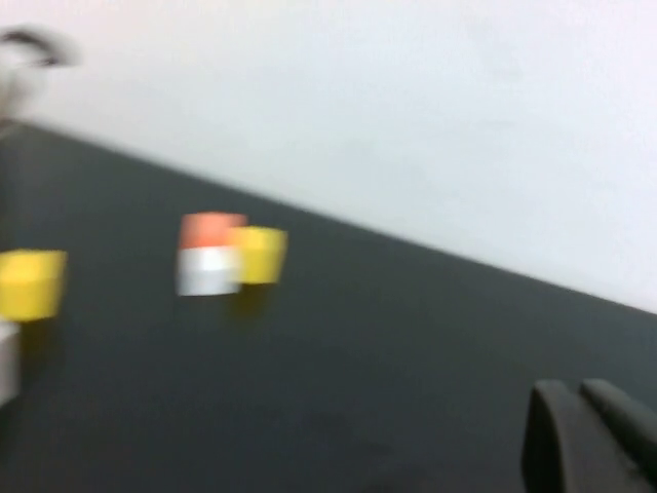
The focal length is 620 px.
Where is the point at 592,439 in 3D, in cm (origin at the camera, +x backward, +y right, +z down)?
(-9.0, 3.9, 2.7)

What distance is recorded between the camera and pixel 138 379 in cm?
35.6

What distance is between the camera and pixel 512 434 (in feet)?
1.340

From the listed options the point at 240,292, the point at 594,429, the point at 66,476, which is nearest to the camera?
the point at 594,429

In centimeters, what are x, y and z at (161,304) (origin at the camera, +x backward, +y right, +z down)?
(-41.2, -10.5, 3.4)

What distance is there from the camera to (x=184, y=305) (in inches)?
16.41

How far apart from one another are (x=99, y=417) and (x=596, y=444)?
293 mm

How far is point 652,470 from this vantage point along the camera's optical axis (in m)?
0.085

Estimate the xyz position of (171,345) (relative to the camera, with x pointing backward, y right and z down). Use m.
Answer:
(-0.384, -0.092, 0.057)

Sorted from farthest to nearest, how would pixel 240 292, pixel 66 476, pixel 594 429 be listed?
pixel 240 292 > pixel 66 476 > pixel 594 429

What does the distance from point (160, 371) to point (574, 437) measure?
1.007ft

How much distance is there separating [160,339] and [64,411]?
0.244 feet

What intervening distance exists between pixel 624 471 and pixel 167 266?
0.396 metres

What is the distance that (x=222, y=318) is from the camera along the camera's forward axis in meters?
0.416

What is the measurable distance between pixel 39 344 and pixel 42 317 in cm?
2.4

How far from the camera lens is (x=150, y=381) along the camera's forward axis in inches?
14.05

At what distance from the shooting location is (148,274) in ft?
1.423

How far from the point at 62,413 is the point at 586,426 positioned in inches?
11.62

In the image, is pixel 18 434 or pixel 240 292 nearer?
pixel 18 434

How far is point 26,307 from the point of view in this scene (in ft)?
1.230

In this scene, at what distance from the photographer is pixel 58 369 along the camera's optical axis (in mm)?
347

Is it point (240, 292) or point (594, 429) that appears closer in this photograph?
point (594, 429)
